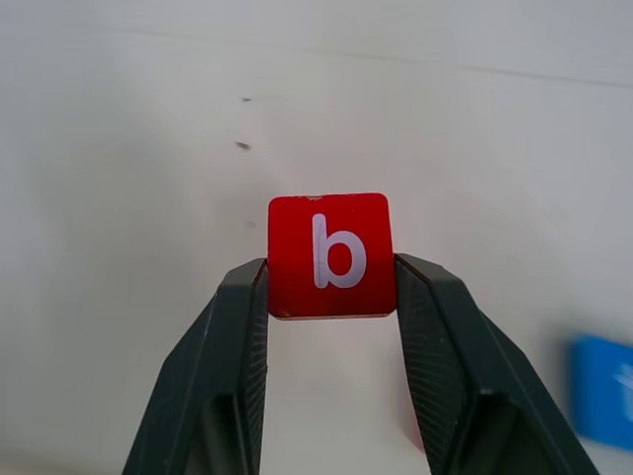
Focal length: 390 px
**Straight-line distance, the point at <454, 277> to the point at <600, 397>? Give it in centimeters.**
Straight-line distance, the point at <454, 277> to the point at <600, 397>: 9.5 cm.

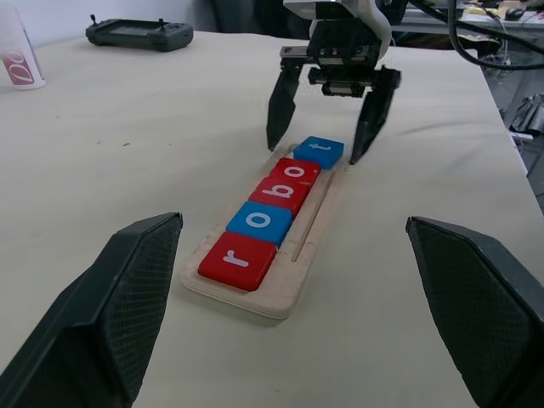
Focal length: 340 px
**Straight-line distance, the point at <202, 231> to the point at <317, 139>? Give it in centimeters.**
Straight-line distance, the point at <202, 231> to the point at <317, 139>: 13.2 cm.

